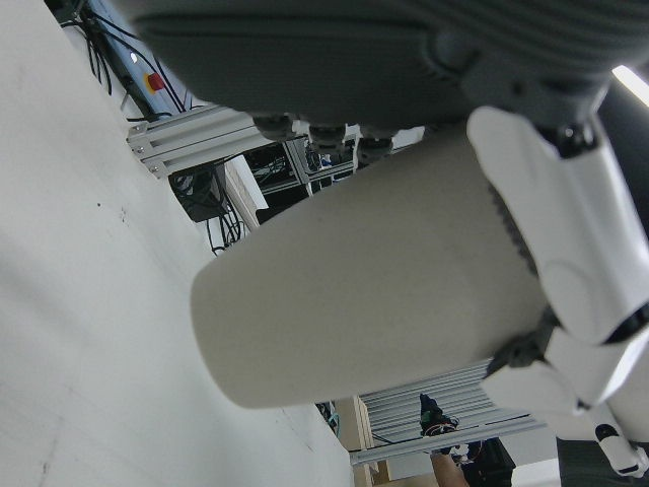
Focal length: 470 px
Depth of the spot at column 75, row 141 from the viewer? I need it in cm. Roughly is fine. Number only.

47

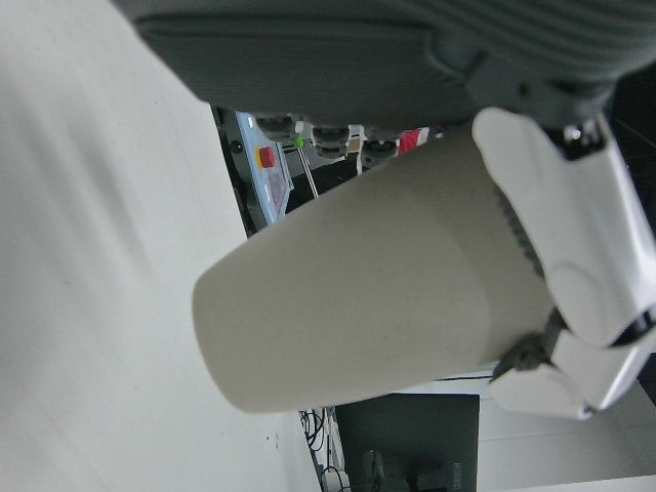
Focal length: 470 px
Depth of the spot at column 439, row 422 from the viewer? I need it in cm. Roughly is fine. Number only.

109

